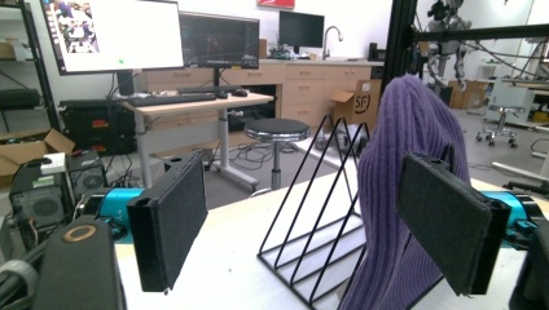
distant one of the beanie at (382,190), the spot at (194,184):
The beanie at (382,190).
the spot at (188,75) distance from viewpoint:
2.38m.
camera depth of the spot at (123,153):
2.48m.
depth at the spot at (324,169):
2.28m.
distance camera to the spot at (288,23):
3.10m.
